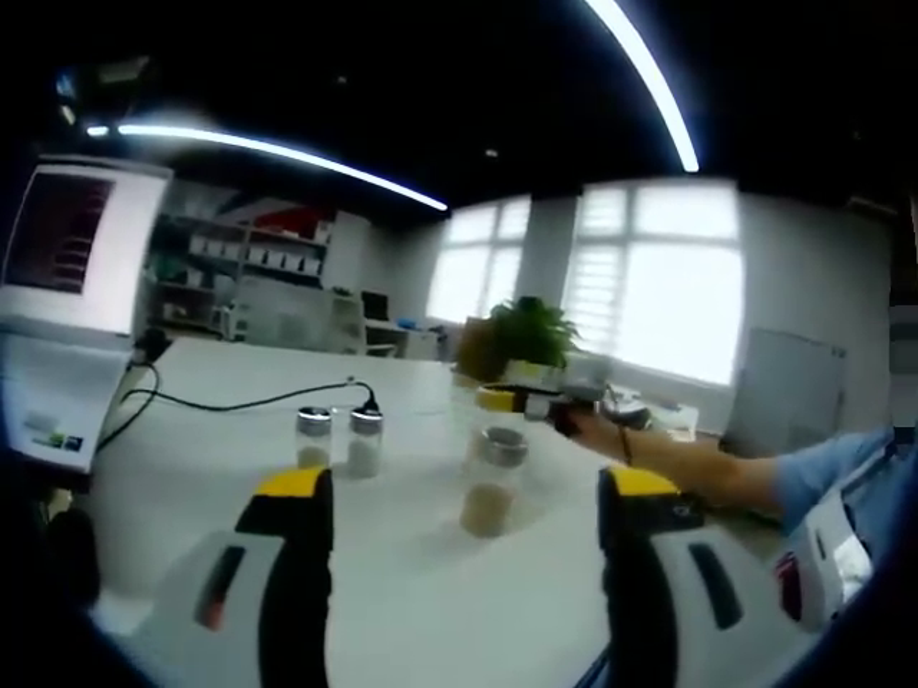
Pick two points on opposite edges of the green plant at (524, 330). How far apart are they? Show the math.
Real span ≈ 33.3 cm
Opposite edges: (493, 328), (577, 334)
Span in pixels = √((577 − 493)² + (334 − 328)²) = 84 px
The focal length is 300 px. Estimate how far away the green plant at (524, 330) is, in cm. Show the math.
Distance from the camera = focal length × real span ÷ span in pixels = 300 × 33.3 ÷ 84 = 118.9 cm
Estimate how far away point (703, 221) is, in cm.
180.1
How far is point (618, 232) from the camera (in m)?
2.425
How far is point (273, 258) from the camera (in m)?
3.936
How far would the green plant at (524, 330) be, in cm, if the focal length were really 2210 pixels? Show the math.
Distance from the camera = focal length × real span ÷ span in pixels = 2210 × 33.3 ÷ 84 = 876.1 cm
